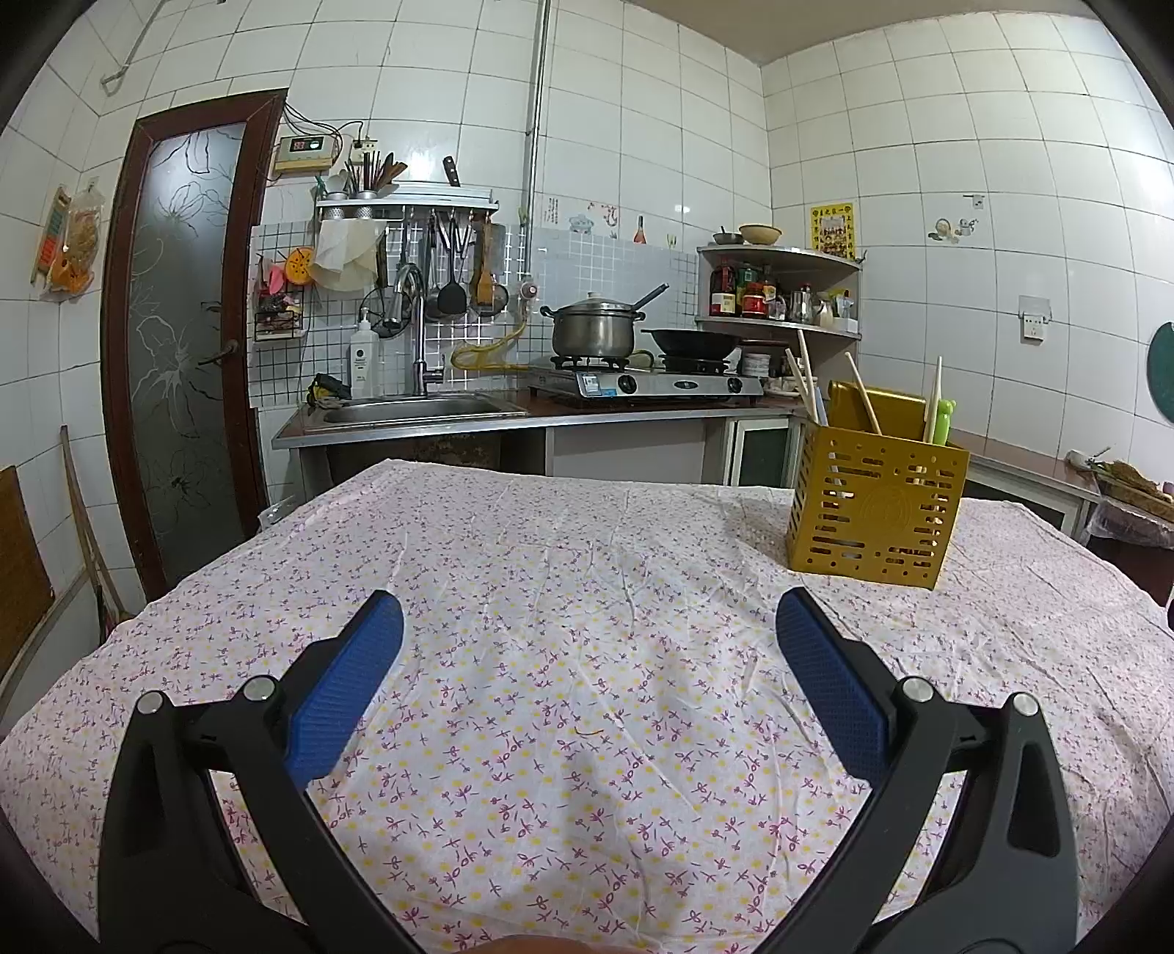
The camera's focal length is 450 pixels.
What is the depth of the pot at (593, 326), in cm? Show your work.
Real size ~ 17.4 cm
Opposite edges: (604, 298), (611, 358)
Apparent size = sqrt((611 - 604)**2 + (358 - 298)**2) = 60 px
Distance = focal length * real size / apparent size = 450 * 17.4 / 60 = 130.5 cm
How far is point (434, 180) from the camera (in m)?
1.239
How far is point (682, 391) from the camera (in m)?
1.281
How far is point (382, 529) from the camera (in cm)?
38.9
